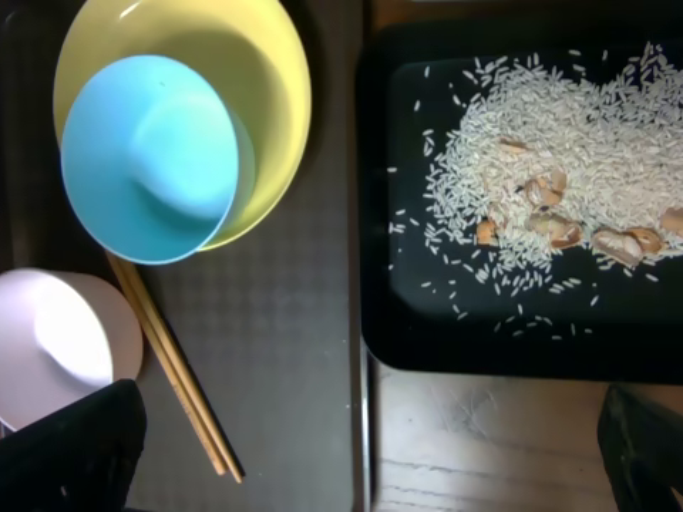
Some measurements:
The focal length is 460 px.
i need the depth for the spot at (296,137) 28.6 centimeters
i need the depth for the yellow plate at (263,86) 29.4 centimeters
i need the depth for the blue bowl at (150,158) 31.5 centimeters
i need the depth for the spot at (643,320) 25.1 centimeters
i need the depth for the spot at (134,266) 34.2 centimeters
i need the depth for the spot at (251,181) 28.7 centimeters
